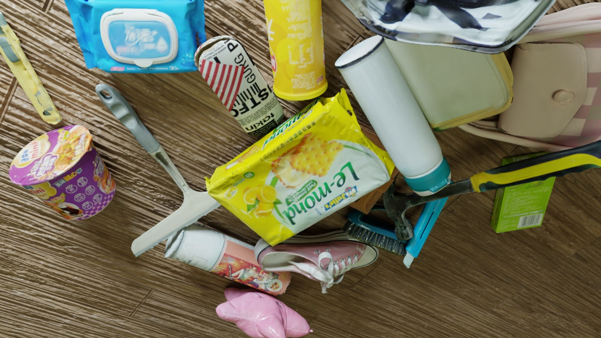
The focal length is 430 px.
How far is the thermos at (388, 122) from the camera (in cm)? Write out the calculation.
Opposite edges: (355, 44), (442, 188)
Actual size parallel to the image plane ≈ 22.1 cm
Apparent size = √((442 - 355)² + (188 - 44)²) = 168 px
Depth = focal length · actual size / apparent size = 430 · 22.1 / 168 = 56.6 cm
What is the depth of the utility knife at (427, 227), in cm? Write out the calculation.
Opposite edges: (443, 198), (406, 267)
Actual size parallel to the image plane ≈ 13.3 cm
Apparent size = √((443 - 406)² + (267 - 198)²) = 78 px
Depth = focal length · actual size / apparent size = 430 · 13.3 / 78 = 73.3 cm
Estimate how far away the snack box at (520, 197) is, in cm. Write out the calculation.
Opposite edges: (532, 153), (516, 230)
Actual size parallel to the image plane ≈ 13.6 cm
Apparent size = √((532 - 516)² + (230 - 153)²) = 79 px
Depth = focal length · actual size / apparent size = 430 · 13.6 / 79 = 74.0 cm
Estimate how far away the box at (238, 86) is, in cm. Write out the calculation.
Opposite edges: (207, 40), (270, 131)
Actual size parallel to the image plane ≈ 14.2 cm
Apparent size = √((270 - 207)² + (131 - 40)²) = 111 px
Depth = focal length · actual size / apparent size = 430 · 14.2 / 111 = 55.0 cm
